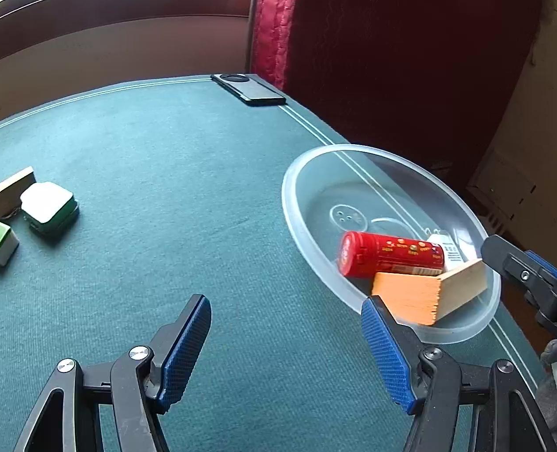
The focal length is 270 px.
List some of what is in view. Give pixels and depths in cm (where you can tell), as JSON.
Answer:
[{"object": "dark phone-like slab", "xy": [248, 89], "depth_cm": 43.1}, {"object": "clear plastic bowl", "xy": [309, 231]}, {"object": "plain wooden block", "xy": [10, 191]}, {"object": "green-and-white box", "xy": [48, 208]}, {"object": "orange-faced wooden block", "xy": [408, 296], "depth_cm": 15.4}, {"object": "red canister", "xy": [389, 256], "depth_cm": 18.7}]

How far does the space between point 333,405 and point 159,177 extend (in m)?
0.237

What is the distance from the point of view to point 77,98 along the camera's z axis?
1.132 ft

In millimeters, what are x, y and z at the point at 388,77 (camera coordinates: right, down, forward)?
(277, -379, 572)

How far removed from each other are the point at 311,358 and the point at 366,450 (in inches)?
2.83

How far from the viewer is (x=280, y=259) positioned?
203mm

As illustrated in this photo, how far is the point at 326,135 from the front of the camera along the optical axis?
0.370 metres

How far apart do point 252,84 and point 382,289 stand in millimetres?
434

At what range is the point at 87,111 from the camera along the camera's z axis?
0.312 meters

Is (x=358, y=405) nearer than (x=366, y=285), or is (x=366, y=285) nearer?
(x=358, y=405)

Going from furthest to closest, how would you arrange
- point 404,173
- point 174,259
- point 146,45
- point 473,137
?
point 473,137
point 146,45
point 404,173
point 174,259

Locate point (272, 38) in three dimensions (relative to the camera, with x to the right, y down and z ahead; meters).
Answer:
(-0.015, -0.387, 0.464)

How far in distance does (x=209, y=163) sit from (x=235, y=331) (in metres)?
0.177

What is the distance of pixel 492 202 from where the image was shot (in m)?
1.487

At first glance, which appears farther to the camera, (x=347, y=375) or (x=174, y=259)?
(x=174, y=259)

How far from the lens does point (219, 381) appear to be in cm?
13.4

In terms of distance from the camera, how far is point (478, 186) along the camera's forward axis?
1571 millimetres

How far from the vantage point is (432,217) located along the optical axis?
284 millimetres
